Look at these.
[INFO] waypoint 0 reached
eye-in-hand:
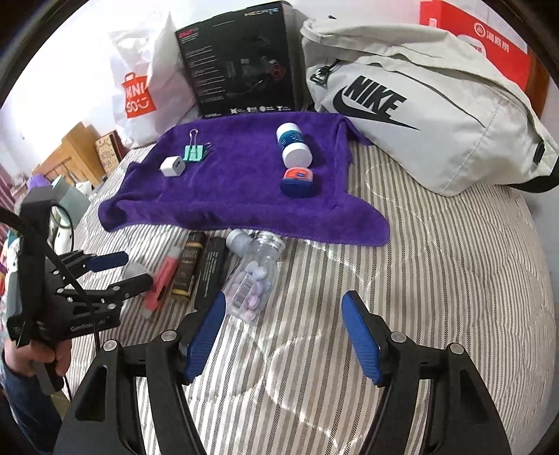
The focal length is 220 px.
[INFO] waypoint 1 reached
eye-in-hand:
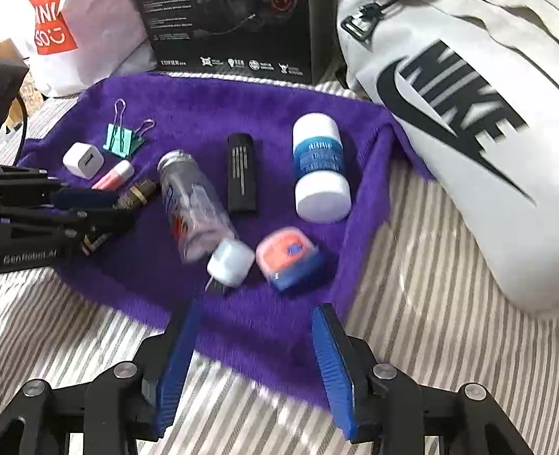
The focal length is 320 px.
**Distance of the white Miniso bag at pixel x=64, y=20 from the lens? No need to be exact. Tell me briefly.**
0.23 meters from the camera.

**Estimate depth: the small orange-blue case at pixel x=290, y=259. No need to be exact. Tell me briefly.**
The small orange-blue case at pixel x=290, y=259 sits about 0.18 meters away.

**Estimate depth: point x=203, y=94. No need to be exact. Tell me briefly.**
It's 0.27 meters away.

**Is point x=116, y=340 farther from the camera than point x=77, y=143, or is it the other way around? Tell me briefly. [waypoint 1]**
Point x=77, y=143.

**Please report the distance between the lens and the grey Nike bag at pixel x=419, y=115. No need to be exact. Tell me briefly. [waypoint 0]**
0.17 meters from the camera.

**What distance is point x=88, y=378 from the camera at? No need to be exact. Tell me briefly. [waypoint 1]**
0.16 meters from the camera.

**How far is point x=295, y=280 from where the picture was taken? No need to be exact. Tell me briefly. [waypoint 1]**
Roughly 0.17 meters.

